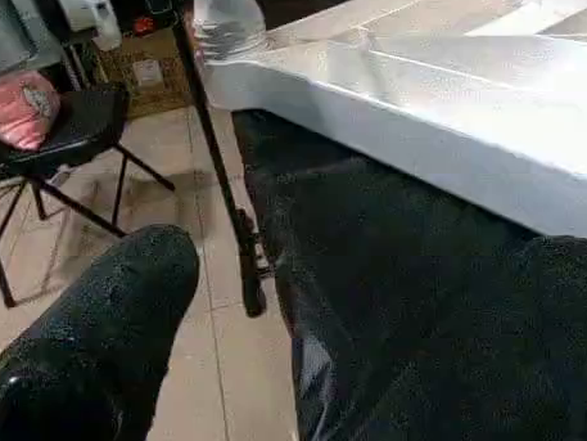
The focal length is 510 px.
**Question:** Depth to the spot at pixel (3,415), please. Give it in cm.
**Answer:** Around 5.4 centimetres

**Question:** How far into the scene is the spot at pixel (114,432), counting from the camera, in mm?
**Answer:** Around 66 millimetres

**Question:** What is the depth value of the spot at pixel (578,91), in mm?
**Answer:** Around 251 millimetres

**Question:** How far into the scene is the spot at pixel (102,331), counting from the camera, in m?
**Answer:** Around 0.068 metres

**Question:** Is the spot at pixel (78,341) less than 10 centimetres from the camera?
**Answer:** Yes

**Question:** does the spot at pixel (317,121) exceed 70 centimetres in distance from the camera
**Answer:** No

